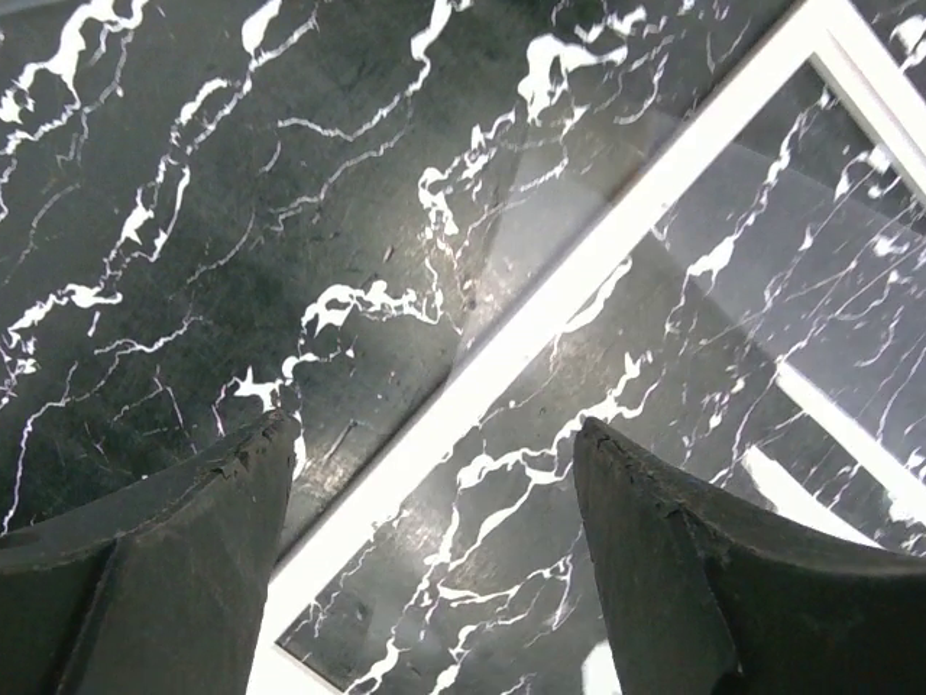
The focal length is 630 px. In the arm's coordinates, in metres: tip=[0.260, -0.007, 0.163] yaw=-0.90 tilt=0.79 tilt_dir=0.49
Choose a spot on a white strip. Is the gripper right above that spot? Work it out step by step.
White strip: at (910, 493)
Spot straight below the gripper: (380, 358)
Offset right in the image ~ 0.303 m
Offset up in the image ~ -0.083 m
Image right, in the arm's axes = (cos(yaw), sin(yaw)) = (cos(-0.90), sin(-0.90)) = (0.622, -0.783)
Image up, in the arm's axes = (-sin(yaw), cos(yaw)) = (0.783, 0.622)
Move = offset right * image right + offset up * image up = 0.303 * (0.622, -0.783) + (-0.083) * (0.783, 0.622) = (0.123, -0.289) m
New position = tip + move = (0.260, -0.007) + (0.123, -0.289) = (0.383, -0.296) m
Length of the move = sqrt(0.123**2 + (-0.289)**2) = 0.314 m
Lined up (within 0.02 m)? 0.314 >= 0.02, so no
